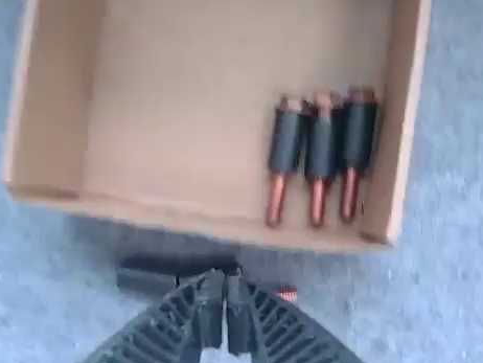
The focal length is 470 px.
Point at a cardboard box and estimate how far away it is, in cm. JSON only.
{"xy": [160, 54], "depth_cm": 29.2}
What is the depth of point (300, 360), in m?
0.094
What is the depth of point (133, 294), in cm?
28.9
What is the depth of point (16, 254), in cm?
29.6
